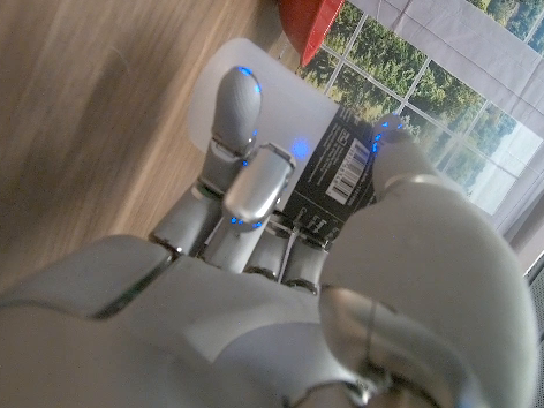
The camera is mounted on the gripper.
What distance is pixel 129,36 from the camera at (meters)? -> 0.13 meters
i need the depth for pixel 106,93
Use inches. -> 5 inches
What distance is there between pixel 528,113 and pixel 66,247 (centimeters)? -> 99 centimeters
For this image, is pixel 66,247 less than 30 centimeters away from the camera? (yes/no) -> yes
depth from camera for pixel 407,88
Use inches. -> 26 inches
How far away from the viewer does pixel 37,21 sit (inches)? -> 4 inches
